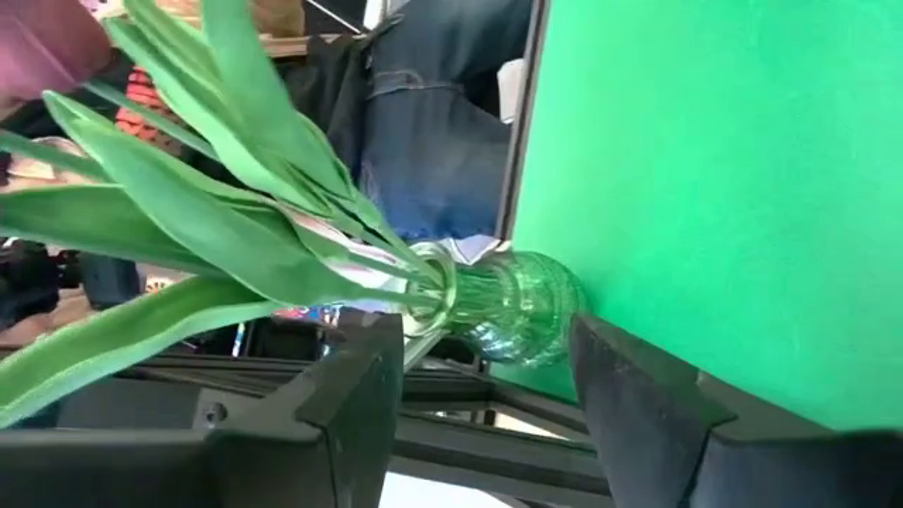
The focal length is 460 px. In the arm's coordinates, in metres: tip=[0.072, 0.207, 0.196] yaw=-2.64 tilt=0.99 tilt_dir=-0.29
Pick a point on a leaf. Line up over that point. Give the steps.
Leaf: at (105, 343)
Spot straight below the gripper: (750, 358)
Offset right in the image ≈ -0.068 m
Offset up in the image ≈ -0.004 m
Image right, in the arm's axes = (cos(yaw), sin(yaw)) = (cos(-2.64), sin(-2.64)) = (-0.877, -0.481)
Image up, in the arm's axes = (-sin(yaw), cos(yaw)) = (0.481, -0.877)
Move = offset right × image right + offset up × image up = -0.068 × (-0.877, -0.481) + (-0.004) × (0.481, -0.877) = (0.058, 0.036) m
Target = tip + move = (0.072, 0.207) + (0.058, 0.036) = (0.130, 0.243) m
Distance to move = √(0.058² + 0.036²) = 0.068 m
Lined up already (within 0.02 m)? 0.068 ≥ 0.02, so no
